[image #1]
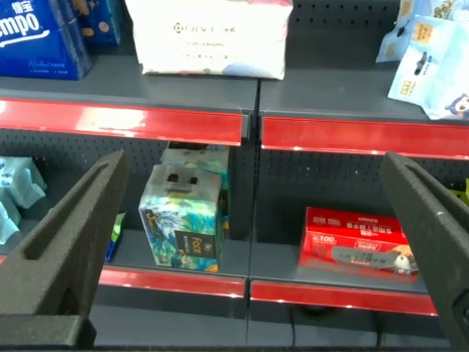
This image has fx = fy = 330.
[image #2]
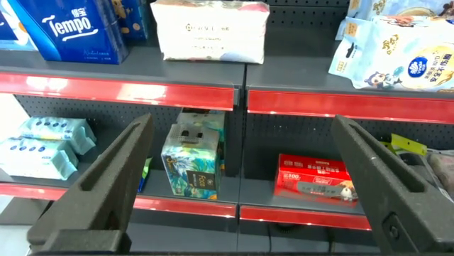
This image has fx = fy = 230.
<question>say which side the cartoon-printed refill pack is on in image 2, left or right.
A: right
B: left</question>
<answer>A</answer>
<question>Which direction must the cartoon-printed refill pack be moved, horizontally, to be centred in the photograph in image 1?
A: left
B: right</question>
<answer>B</answer>
